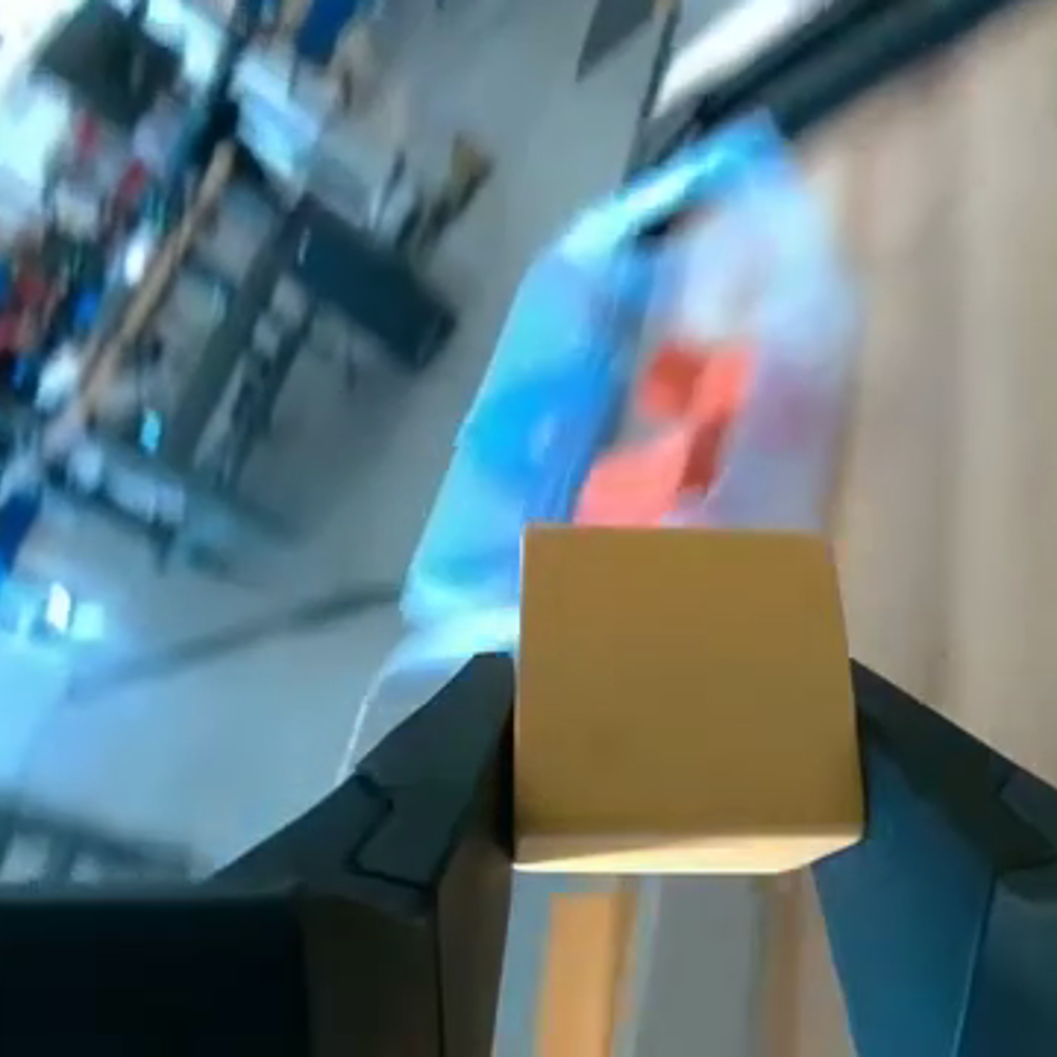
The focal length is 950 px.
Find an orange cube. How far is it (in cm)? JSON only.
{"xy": [688, 697], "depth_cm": 8.7}
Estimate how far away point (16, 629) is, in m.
3.815
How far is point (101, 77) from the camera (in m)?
4.010
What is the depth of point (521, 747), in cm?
8.4
